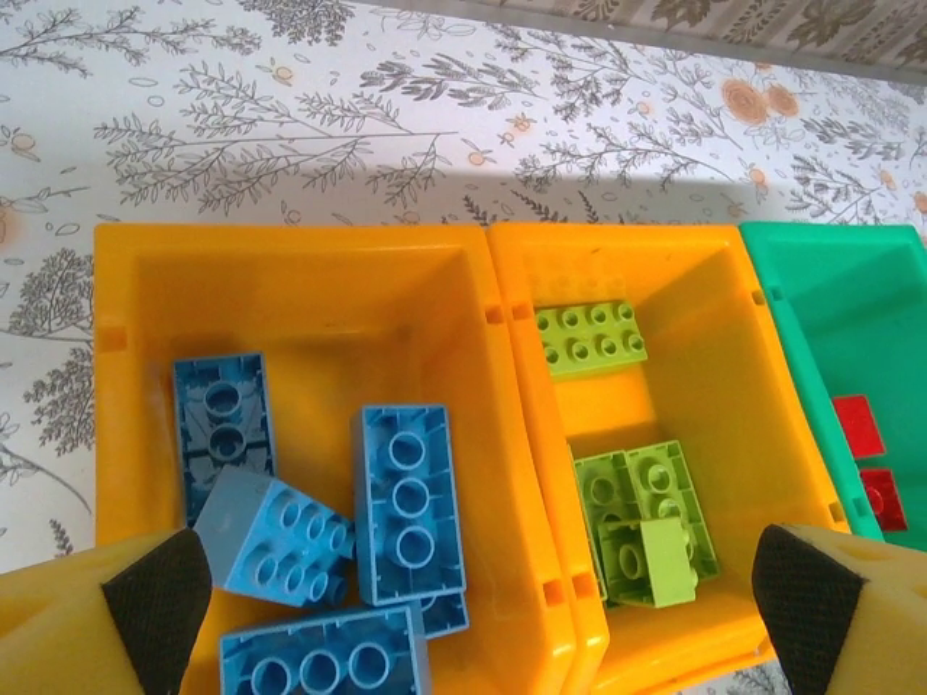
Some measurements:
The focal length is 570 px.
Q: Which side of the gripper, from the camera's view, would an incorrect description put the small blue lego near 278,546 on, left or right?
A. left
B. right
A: B.
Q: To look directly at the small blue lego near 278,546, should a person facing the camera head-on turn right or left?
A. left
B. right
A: B.
